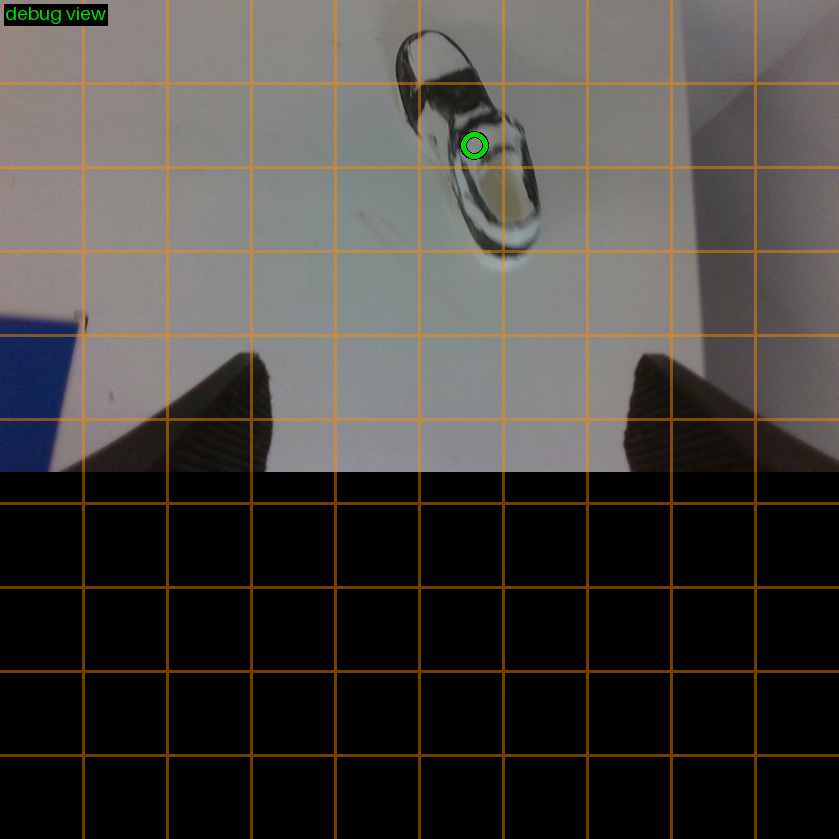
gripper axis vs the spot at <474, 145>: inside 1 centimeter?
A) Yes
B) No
B
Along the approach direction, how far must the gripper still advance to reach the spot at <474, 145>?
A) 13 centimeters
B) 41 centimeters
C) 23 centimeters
C
